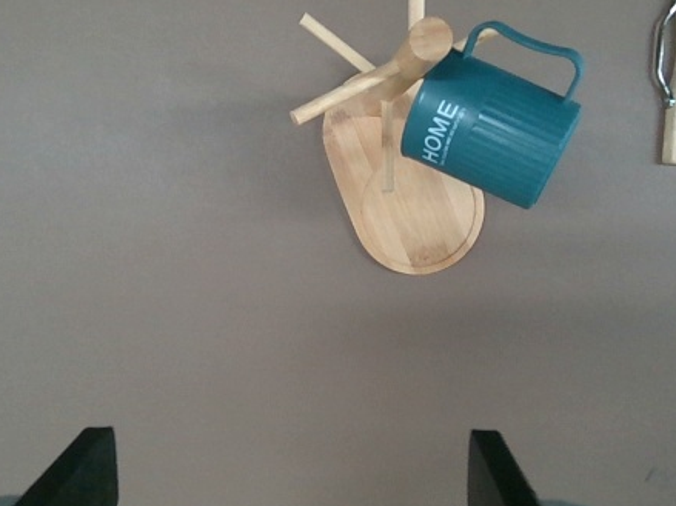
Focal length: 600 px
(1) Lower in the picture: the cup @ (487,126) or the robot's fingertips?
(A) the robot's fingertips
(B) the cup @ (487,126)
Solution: (A)
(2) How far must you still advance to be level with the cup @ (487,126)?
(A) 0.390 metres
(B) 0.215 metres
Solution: (B)
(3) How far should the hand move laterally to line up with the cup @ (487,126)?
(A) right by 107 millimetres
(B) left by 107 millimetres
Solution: (A)
